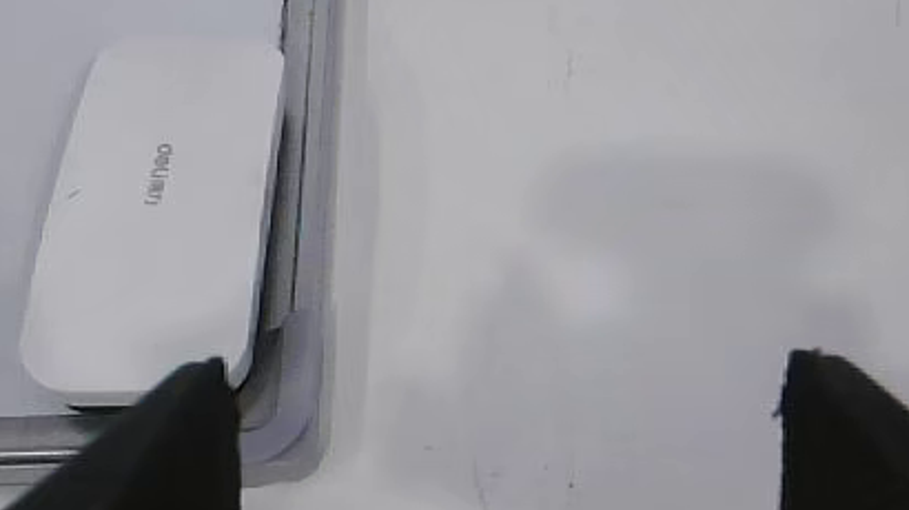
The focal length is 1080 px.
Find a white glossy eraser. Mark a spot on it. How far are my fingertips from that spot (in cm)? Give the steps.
Where the fingertips would meet: pixel (506, 427), depth ≈ 12.1 cm
White glossy eraser: pixel (149, 262), depth ≈ 31.0 cm
Ahead = object depth - fingertip depth = 31.0 - 12.1 = 18.9 cm
Right of the fingertips ≈ -10.3 cm
Down from the fingertips ≈ -0.7 cm
Total distance = √(ahead² + right² + down²) = √(18.9² + (-10.3)² + (-0.7)²) = 21.5 cm
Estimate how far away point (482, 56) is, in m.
0.419
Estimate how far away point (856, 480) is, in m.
0.098
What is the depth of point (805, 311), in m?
0.360
